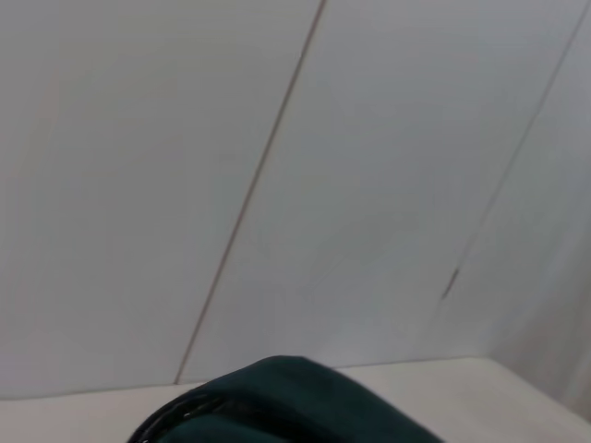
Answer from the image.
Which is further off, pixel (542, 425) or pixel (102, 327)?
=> pixel (542, 425)
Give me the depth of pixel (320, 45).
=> 441 mm
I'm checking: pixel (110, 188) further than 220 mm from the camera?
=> yes
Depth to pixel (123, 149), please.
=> 378 mm
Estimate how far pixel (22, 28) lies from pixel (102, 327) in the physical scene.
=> 222 mm
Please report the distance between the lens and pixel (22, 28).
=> 312 mm
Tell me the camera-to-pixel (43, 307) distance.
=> 394 mm
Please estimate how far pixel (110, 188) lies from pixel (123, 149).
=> 29 mm
